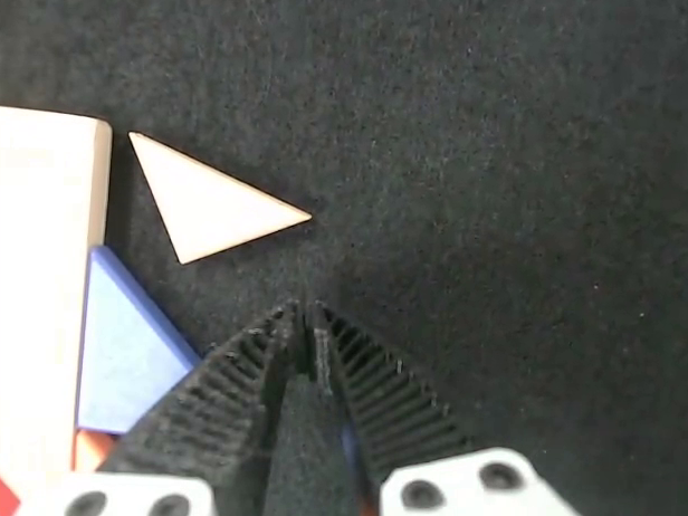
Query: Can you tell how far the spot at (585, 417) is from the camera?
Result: 14.1 cm
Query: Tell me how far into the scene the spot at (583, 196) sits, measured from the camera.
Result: 13.4 cm
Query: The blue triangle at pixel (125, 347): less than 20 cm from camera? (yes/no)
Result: yes
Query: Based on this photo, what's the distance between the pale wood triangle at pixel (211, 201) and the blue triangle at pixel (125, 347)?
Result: 4.4 cm
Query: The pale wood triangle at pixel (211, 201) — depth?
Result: 12.9 cm
